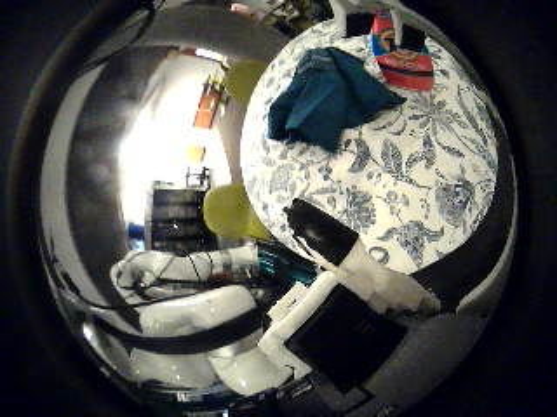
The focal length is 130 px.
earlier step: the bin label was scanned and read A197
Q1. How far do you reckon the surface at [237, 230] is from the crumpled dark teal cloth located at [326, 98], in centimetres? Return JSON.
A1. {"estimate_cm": 109}

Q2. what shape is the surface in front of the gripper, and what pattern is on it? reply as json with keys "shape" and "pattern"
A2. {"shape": "round", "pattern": "floral"}

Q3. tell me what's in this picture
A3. a fisheye view of a robot arm and gripper by a round table with a floral cover, with a crumpled dark teal cloth and a colourful red and blue item on it.

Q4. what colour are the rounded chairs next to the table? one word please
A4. green

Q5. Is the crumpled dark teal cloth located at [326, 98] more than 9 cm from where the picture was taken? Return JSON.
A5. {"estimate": true}

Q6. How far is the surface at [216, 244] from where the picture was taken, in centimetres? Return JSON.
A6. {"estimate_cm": 327}

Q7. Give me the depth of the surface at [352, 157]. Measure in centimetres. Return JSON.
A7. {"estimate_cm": 23}

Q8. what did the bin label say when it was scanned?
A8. the bin label read A197.

